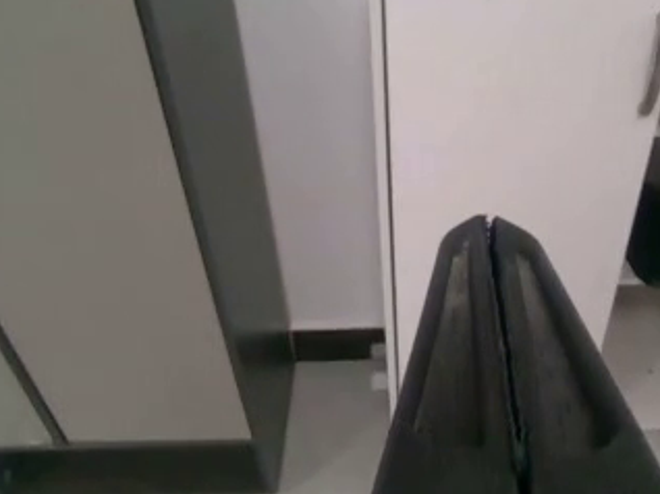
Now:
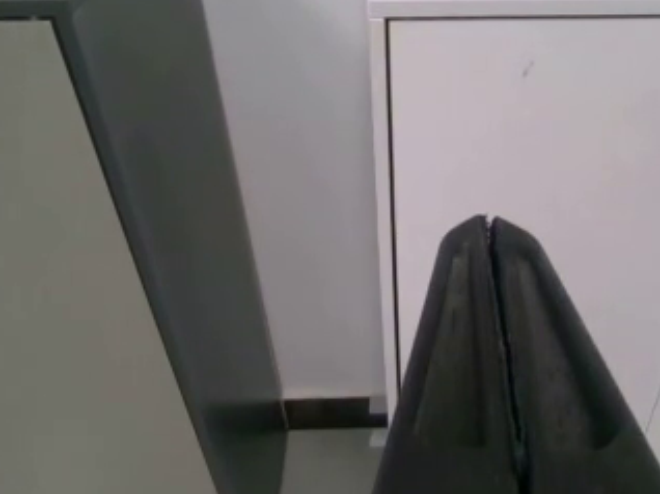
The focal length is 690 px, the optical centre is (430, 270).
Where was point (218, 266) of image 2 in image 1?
[239, 187]
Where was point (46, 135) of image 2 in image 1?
[111, 44]
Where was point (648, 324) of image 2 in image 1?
[602, 224]
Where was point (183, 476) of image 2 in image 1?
[208, 366]
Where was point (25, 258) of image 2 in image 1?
[88, 153]
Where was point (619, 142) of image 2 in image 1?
[568, 55]
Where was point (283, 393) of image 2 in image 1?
[291, 325]
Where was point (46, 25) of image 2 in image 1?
out of view
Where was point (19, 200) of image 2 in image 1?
[86, 101]
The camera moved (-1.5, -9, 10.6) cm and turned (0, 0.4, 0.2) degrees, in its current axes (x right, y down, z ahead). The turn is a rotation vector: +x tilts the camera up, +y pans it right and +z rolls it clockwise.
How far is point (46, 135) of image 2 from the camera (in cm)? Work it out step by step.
Match in image 1: (111, 44)
Lens distortion: small
Corrected for the turn = (111, 44) rotated by (0, -0.4, -0.2) degrees = (104, 44)
Shift in y = 44 - 135 = -91 px
Pixels from centre = 44 - 270 = -226 px
Depth = (focal length * move down - pixels from centre * move ahead) / shift = (690 * (-9) - (-226) * 10.6) / (-91) = (-6210 - (-2395.6)) / (-91) = -3814.4 / (-91) = 41.9 cm
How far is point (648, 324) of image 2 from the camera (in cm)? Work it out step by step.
Match in image 1: (602, 224)
Lens distortion: small
Corrected for the turn = (602, 224) rotated by (0, -0.4, -0.2) degrees = (597, 223)
Shift in y = 223 - 324 = -101 px
Pixels from centre = 223 - 270 = -47 px
Depth = (focal length * move down - pixels from centre * move ahead) / shift = (690 * (-9) - (-47) * 10.6) / (-101) = (-6210 - (-498.2)) / (-101) = -5711.8 / (-101) = 56.6 cm
